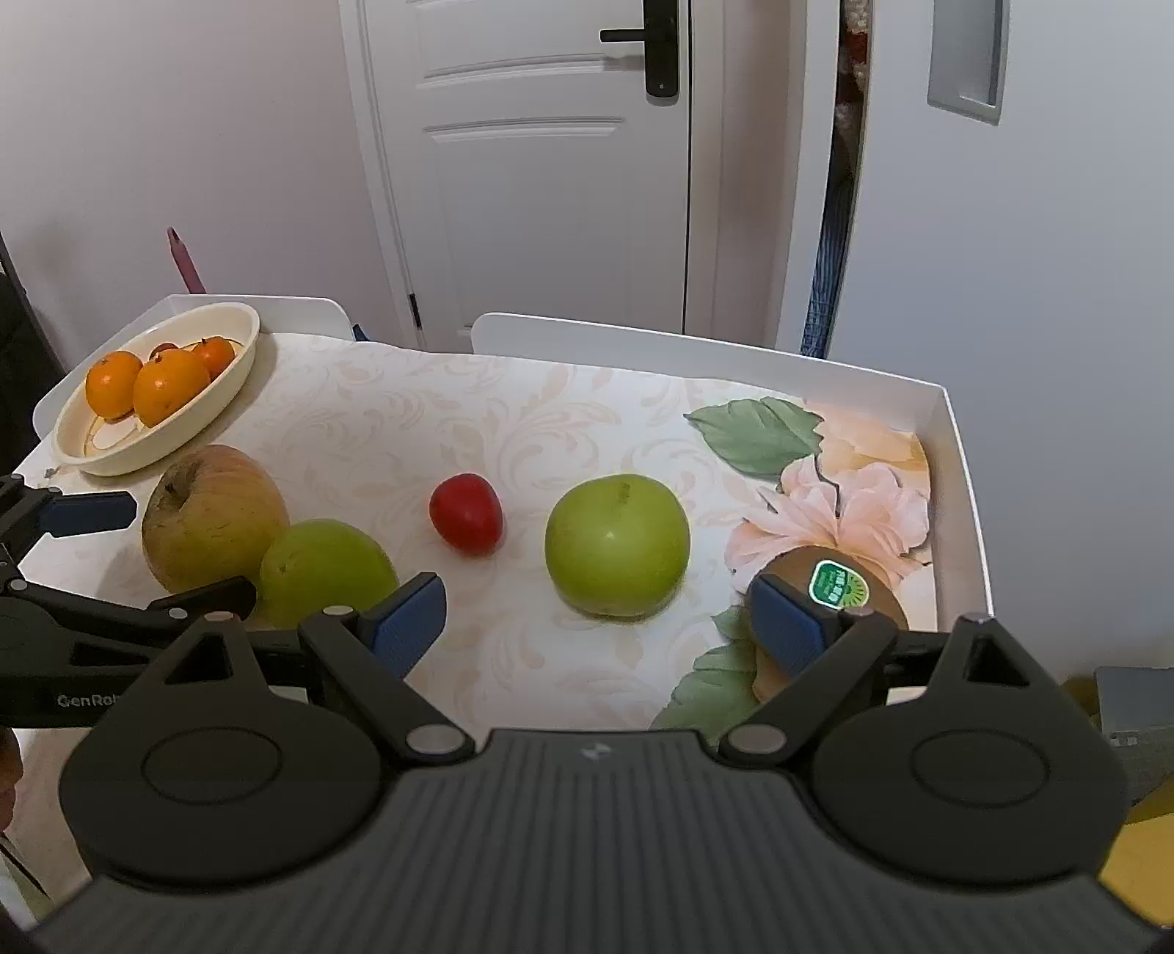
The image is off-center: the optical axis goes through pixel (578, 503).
pos of the green apple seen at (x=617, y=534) relative to cam, x right, y up, z forward, in inches Answer: (0.3, -1.1, 7.0)
